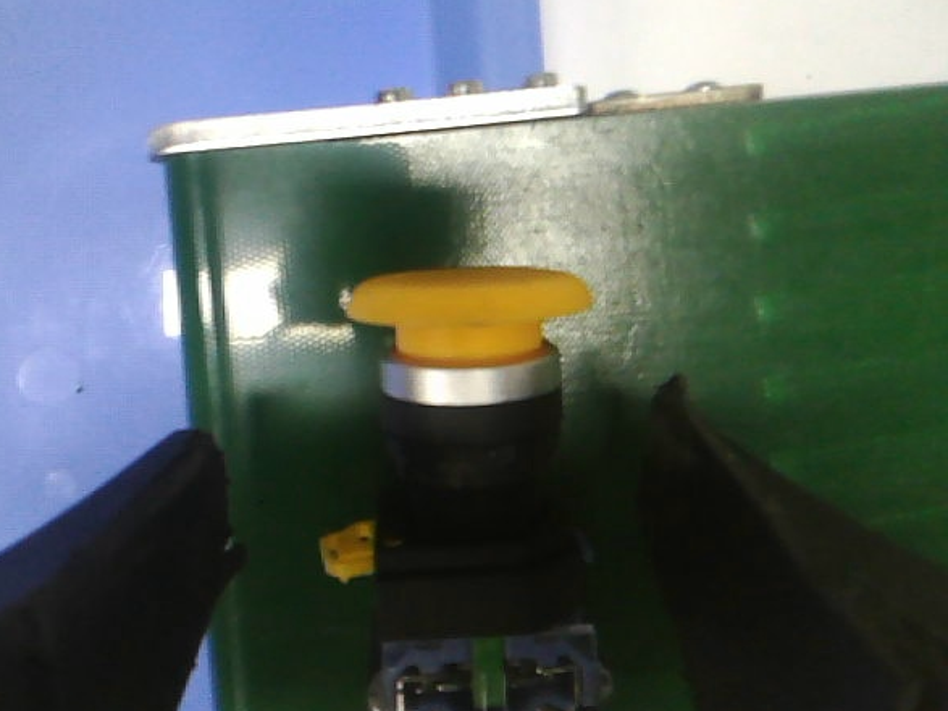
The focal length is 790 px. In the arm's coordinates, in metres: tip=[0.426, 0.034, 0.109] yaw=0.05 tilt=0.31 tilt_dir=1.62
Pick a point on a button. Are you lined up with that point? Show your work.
Button: at (472, 429)
Going straight down, the gripper lands at: (429, 524)
Error right in the image ~ 0.006 m
Error up in the image ~ 0.016 m
Image right, in the arm's axes = (cos(yaw), sin(yaw)) = (cos(0.05), sin(0.05)) = (0.999, 0.050)
Image up, in the arm's axes = (-sin(yaw), cos(yaw)) = (-0.050, 0.999)
Move = error right * image right + error up * image up = 0.006 * (0.999, 0.050) + 0.016 * (-0.050, 0.999) = (0.005, 0.016) m
Goal = tip + move = (0.426, 0.034) + (0.005, 0.016) = (0.431, 0.050) m
Distance to move = sqrt(0.005**2 + 0.016**2) = 0.017 m
Lined up (within 0.02 m)? 0.017 < 0.02, so yes
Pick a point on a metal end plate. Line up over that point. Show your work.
Metal end plate: at (369, 118)
Going straight down, the gripper lands at: (429, 524)
Error right in the image ~ -0.011 m
Error up in the image ~ 0.062 m
Image right, in the arm's axes = (cos(yaw), sin(yaw)) = (cos(0.05), sin(0.05)) = (0.999, 0.050)
Image up, in the arm's axes = (-sin(yaw), cos(yaw)) = (-0.050, 0.999)
Move = error right * image right + error up * image up = -0.011 * (0.999, 0.050) + 0.062 * (-0.050, 0.999) = (-0.014, 0.061) m
Goal = tip + move = (0.426, 0.034) + (-0.014, 0.061) = (0.412, 0.095) m
Distance to move = sqrt((-0.014)**2 + 0.061**2) = 0.063 m
Lined up before moving (within 0.02 m)? 0.063 >= 0.02, so no
